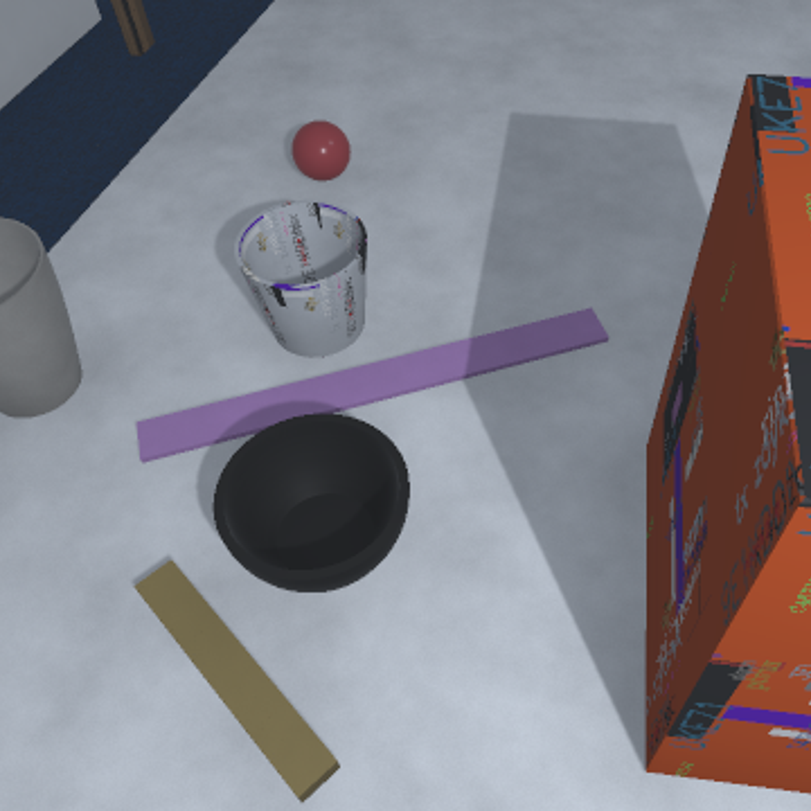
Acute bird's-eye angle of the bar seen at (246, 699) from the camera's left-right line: 49 deg
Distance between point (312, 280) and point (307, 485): 6in
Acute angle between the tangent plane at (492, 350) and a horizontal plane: 0 deg
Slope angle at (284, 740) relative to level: 0 deg
